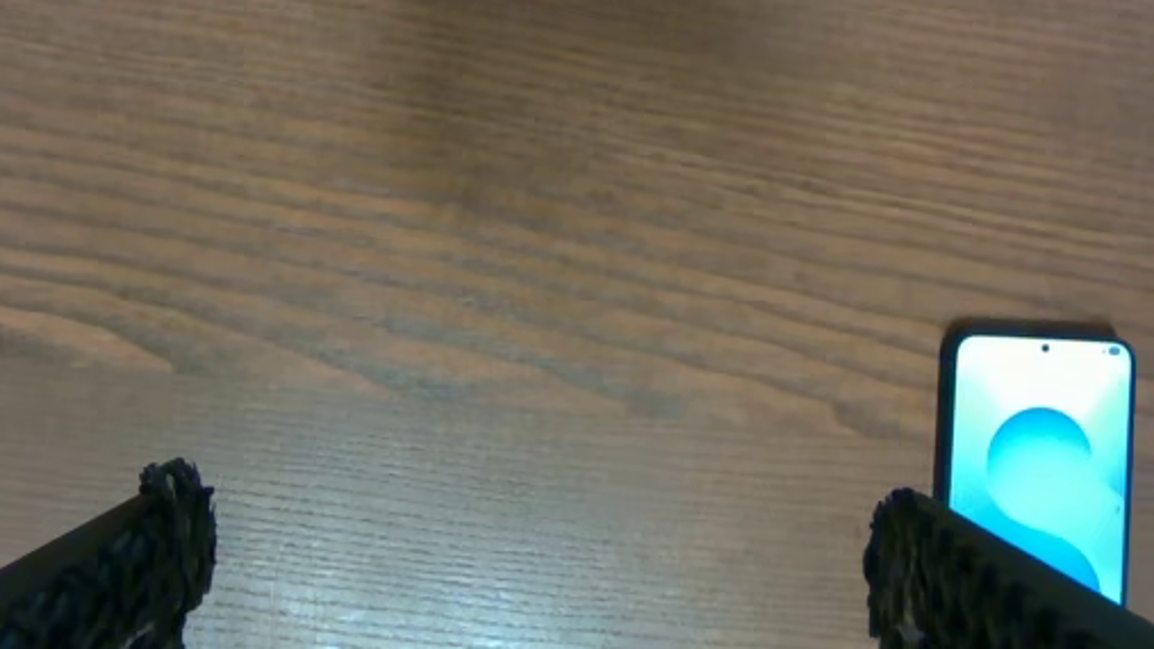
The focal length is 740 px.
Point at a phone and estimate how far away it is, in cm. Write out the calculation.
Pixel: (1039, 376)
Endpoints: (937, 456), (1132, 465)
Apparent span = sqrt((1132 - 937)^2 + (465 - 456)^2) = 195 px
Real span ≈ 7.6 cm
Depth = focal length * real span / apparent span = 740 * 7.6 / 195 = 28.8 cm
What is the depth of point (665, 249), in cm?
27.5
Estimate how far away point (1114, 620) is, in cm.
6.4
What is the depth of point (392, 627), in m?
0.263
